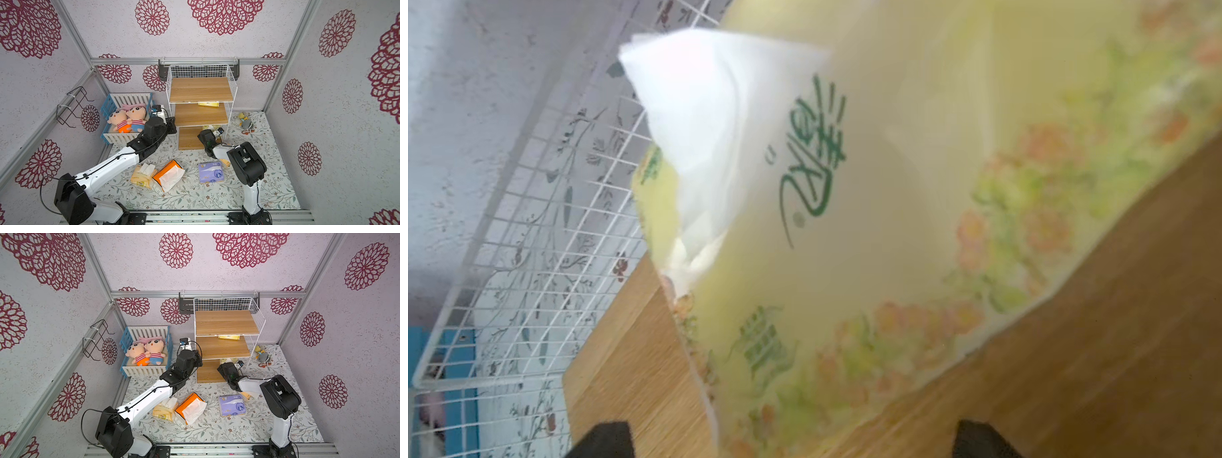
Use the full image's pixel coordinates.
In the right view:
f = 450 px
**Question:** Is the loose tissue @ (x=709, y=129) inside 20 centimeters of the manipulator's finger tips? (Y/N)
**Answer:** Y.

